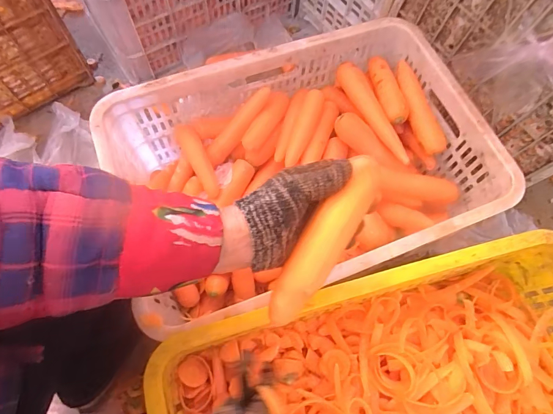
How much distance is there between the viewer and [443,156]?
602 mm

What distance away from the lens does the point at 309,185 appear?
297mm

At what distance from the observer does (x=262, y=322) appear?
1.308 feet

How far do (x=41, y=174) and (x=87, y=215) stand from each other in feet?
0.14

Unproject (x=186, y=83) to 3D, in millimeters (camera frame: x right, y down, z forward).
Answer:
(-135, -186, 539)

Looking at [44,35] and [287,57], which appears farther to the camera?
[44,35]

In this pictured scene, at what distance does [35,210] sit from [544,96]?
0.66 meters

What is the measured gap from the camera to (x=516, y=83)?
565mm

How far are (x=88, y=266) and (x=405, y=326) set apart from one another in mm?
381

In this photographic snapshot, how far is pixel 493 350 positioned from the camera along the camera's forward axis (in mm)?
454

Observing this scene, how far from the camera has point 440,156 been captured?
1.992 ft

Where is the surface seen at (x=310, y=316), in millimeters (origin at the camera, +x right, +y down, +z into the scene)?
(46, 148, 479)

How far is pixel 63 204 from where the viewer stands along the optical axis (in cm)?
23.9

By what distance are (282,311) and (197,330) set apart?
133 millimetres

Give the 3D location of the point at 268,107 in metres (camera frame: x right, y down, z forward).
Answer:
(-0.012, -0.163, 0.580)

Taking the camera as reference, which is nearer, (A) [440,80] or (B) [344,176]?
(B) [344,176]

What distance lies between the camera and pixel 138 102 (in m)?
0.53

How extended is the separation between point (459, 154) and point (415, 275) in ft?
0.83

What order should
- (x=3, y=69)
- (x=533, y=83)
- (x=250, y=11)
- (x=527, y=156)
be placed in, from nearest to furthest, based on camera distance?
(x=533, y=83), (x=527, y=156), (x=3, y=69), (x=250, y=11)

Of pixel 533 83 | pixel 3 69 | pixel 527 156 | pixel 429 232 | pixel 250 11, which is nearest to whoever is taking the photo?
pixel 429 232

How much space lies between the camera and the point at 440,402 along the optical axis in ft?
1.42

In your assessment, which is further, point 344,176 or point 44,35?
point 44,35

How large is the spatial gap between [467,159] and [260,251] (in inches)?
16.50
